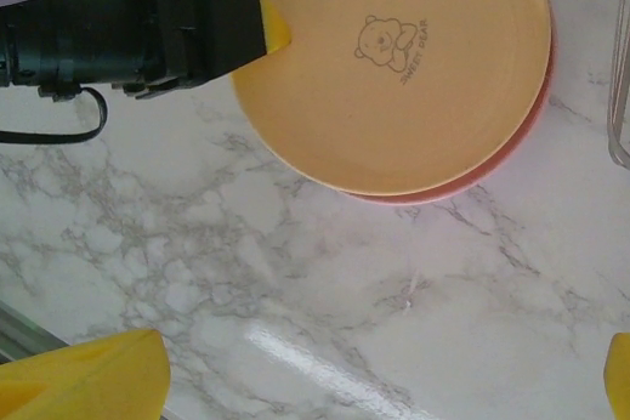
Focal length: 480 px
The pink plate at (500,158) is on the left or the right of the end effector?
right
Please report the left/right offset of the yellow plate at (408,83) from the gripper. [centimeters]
right by 1.3cm
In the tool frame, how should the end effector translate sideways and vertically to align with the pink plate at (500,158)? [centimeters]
right by 6.8cm, down by 4.1cm
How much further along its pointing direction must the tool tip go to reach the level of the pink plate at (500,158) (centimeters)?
19.5cm
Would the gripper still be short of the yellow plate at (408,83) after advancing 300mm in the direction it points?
no
